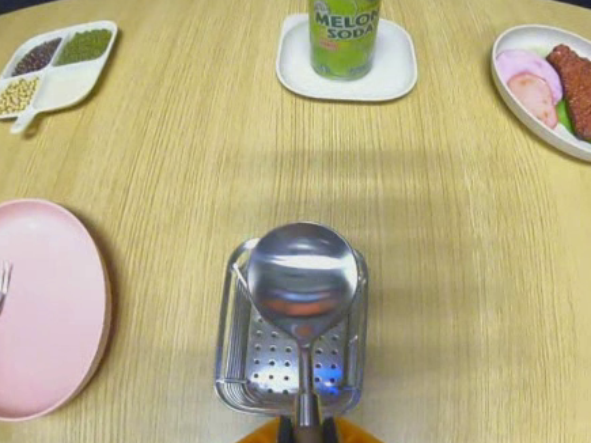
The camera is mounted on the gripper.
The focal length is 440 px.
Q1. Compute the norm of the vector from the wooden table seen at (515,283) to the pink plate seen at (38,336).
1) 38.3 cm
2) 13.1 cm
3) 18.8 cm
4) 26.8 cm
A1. 1) 38.3 cm

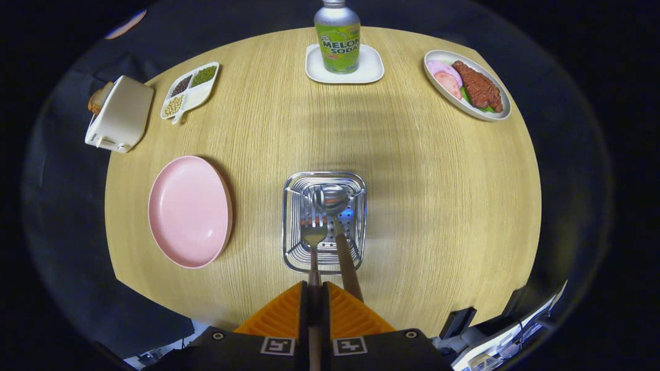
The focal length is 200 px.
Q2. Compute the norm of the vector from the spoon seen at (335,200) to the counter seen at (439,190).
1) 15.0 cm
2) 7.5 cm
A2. 1) 15.0 cm

